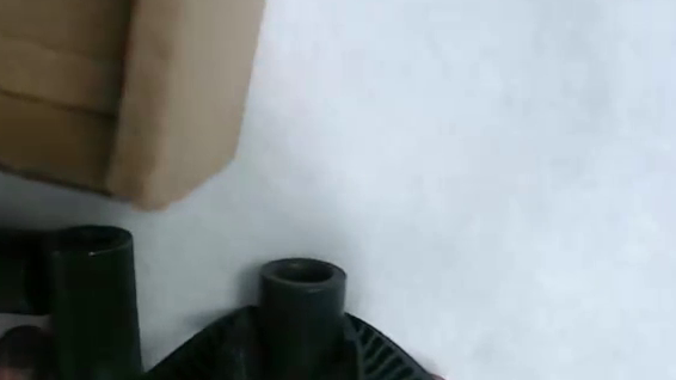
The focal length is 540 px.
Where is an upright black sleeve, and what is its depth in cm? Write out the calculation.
Location: (300, 377)
Endpoints: (258, 342), (341, 351)
Size in pixels = √((341 - 258)² + (351 - 342)²) = 83 px
True size ≈ 2.0 cm
Depth = focal length · true size / size in pixels = 540 · 2.0 / 83 = 13.0 cm
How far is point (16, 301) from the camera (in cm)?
12.1
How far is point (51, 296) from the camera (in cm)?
12.2
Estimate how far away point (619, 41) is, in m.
0.115
